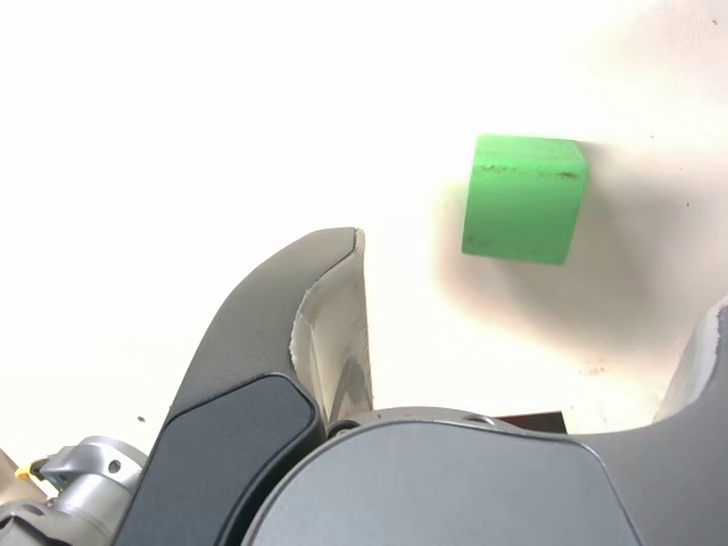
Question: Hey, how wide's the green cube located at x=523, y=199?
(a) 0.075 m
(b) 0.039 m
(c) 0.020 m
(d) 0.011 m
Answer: (b) 0.039 m

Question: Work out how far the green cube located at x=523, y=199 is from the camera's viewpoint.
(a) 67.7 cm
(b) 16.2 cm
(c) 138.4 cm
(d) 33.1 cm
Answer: (b) 16.2 cm

